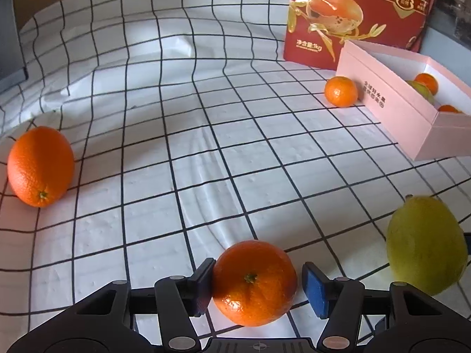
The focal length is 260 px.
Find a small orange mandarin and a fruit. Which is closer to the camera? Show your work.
Small orange mandarin: at (340, 91), depth ≈ 28.1 cm
Fruit: at (254, 277), depth ≈ 12.1 cm
Depths: 12.1 < 28.1
Closer to the camera: fruit
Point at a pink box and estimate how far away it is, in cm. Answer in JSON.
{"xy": [427, 133], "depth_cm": 21.8}
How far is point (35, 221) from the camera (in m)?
0.176
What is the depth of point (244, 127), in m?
0.262
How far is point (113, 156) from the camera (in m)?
0.229
